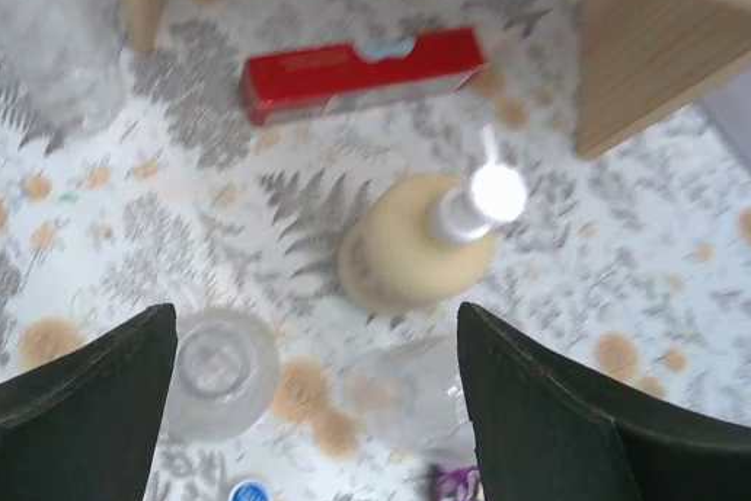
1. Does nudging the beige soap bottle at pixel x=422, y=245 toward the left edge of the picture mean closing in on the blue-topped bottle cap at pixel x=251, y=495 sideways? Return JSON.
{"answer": "yes"}
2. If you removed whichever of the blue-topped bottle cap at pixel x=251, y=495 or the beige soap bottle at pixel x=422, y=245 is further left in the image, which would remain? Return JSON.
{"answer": "the beige soap bottle"}
